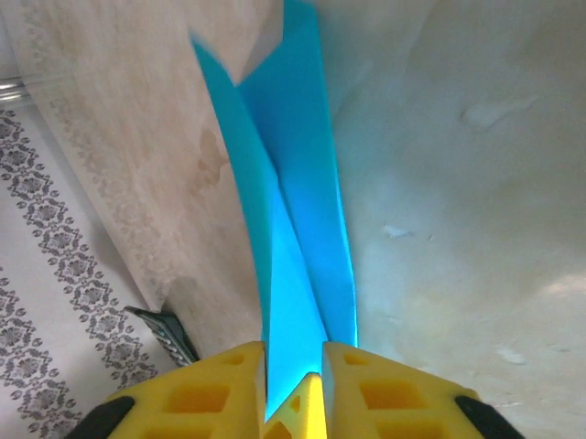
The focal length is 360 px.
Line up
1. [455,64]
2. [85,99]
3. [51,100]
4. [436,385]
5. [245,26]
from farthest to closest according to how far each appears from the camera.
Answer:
[51,100] > [85,99] > [245,26] > [455,64] > [436,385]

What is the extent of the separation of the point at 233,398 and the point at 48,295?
71.9cm

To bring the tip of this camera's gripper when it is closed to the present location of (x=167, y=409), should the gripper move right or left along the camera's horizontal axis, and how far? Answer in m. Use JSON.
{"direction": "left", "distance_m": 0.023}

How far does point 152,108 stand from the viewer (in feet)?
0.832

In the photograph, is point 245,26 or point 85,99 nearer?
point 245,26

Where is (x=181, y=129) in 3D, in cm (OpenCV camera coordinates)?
(-7.2, -6.1, 23.1)

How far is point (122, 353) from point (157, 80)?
59.3cm

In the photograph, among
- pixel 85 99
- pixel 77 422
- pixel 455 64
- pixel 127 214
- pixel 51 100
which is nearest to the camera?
pixel 455 64

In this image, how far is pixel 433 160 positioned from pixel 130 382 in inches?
28.20

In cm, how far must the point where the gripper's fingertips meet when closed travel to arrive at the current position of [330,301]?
7.6

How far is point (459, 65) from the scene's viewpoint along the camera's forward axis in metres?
0.091

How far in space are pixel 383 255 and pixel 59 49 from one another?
41.8 centimetres

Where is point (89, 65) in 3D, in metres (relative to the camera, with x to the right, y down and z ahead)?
(-0.184, -0.143, 0.322)

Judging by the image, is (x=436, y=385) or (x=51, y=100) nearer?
(x=436, y=385)

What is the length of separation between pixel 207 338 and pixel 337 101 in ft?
1.200

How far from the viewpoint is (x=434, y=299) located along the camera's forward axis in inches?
5.16

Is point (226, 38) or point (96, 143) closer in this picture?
point (226, 38)

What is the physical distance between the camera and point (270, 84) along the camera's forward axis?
14.2 centimetres

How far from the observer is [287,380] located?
150mm

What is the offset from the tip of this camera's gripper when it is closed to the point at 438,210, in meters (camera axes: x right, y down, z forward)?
(0.046, -0.039, 0.021)

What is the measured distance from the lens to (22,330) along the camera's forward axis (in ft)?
1.991

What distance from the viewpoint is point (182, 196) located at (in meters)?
0.282

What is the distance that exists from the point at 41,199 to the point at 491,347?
0.777 metres

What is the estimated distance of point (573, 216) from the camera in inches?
3.40

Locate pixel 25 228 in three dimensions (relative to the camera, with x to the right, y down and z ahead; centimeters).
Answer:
(-48.7, 0.9, 64.8)

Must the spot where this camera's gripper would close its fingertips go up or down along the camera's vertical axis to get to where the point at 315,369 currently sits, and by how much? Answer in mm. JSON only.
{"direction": "down", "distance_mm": 29}

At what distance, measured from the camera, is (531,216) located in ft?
0.308
